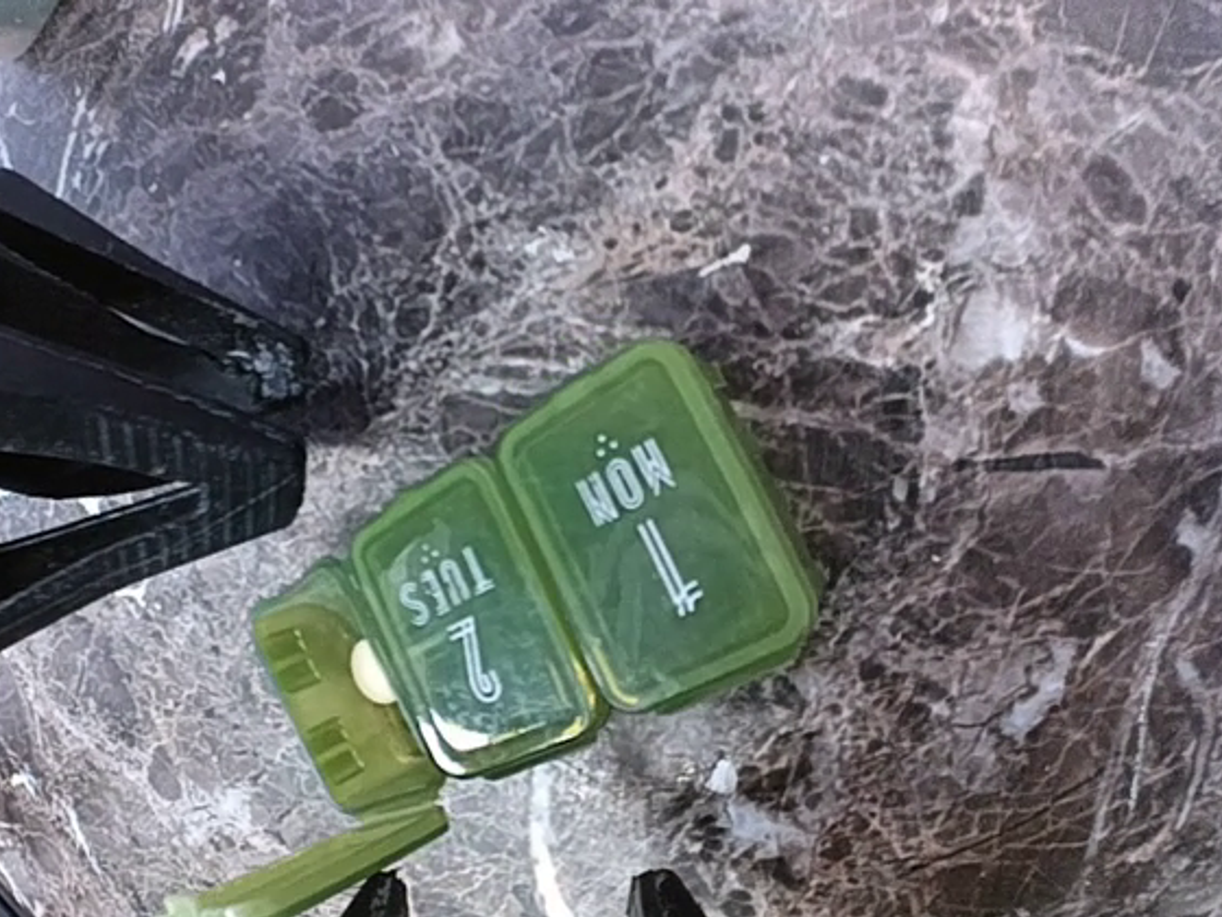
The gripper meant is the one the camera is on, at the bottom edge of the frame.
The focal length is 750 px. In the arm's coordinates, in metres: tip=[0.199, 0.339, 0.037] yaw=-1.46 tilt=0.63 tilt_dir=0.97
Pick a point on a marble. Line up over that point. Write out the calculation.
Marble: at (939, 228)
Where the gripper would land: (601, 828)
Gap right in the picture ≈ 0.053 m
Gap up in the picture ≈ 0.093 m
Picture right, in the arm's axes = (cos(yaw), sin(yaw)) = (cos(-1.46), sin(-1.46)) = (0.111, -0.994)
Picture up, in the arm's axes = (-sin(yaw), cos(yaw)) = (0.994, 0.111)
Move = gap right × picture right + gap up × picture up = 0.053 × (0.111, -0.994) + 0.093 × (0.994, 0.111) = (0.098, -0.042) m
Goal = tip + move = (0.199, 0.339) + (0.098, -0.042) = (0.297, 0.297) m
Distance to move = √(0.098² + (-0.042)²) = 0.107 m
Lined up before moving (within 0.02 m)? 0.107 ≥ 0.02, so no
